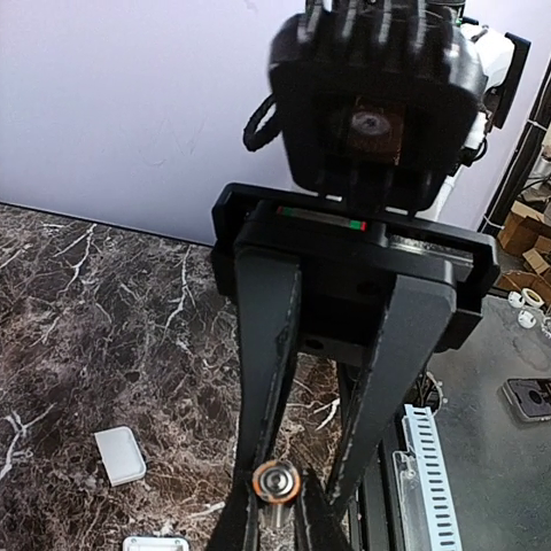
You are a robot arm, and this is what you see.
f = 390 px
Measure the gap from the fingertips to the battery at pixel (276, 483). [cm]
1.5
